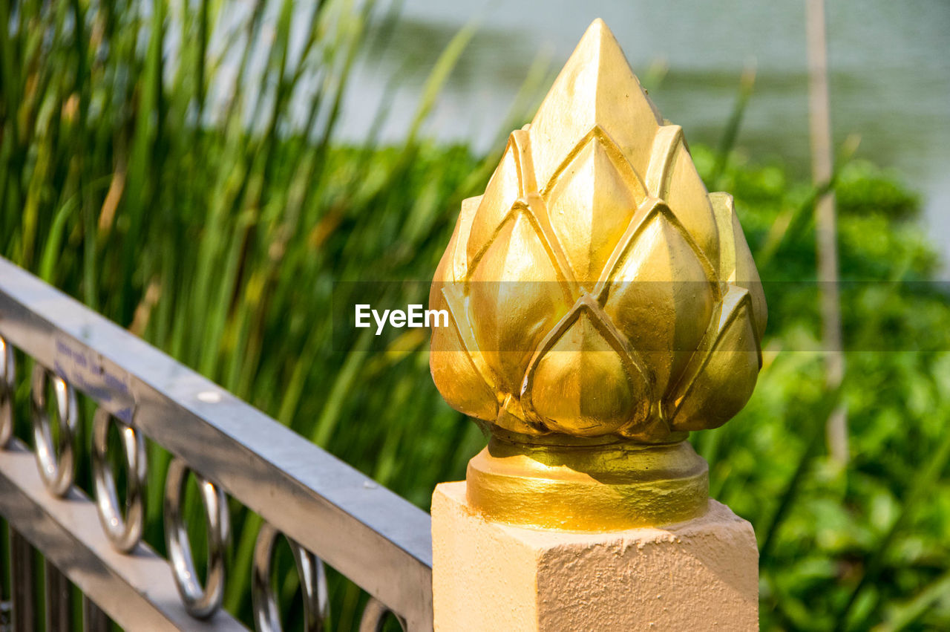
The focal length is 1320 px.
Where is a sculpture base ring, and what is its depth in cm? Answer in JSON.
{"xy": [587, 484], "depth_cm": 72.8}
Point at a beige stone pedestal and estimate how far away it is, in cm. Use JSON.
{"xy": [592, 575], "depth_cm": 71.5}
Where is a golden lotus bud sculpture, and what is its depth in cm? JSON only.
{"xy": [597, 313], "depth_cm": 69.2}
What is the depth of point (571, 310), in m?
0.695
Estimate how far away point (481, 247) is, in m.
0.737
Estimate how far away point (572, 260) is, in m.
0.703
